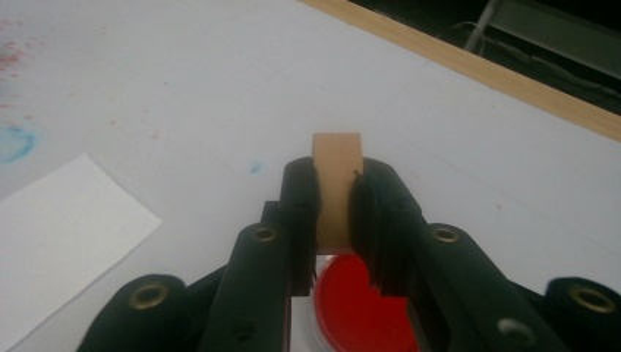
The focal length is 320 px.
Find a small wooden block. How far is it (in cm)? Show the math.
Position in the image: (337, 147)
Edges: (337, 134), (337, 253)
Size in the image = 253 - 134 = 119 px
Actual size ≈ 3.7 cm
Distance = focal length * actual size / size in the image = 320 * 3.7 / 119 = 9.9 cm
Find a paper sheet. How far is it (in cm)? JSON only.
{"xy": [73, 223], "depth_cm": 22.2}
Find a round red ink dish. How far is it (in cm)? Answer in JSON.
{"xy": [363, 321], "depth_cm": 18.7}
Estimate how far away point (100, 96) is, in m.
0.302
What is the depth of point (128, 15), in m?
0.393
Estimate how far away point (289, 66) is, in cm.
35.7
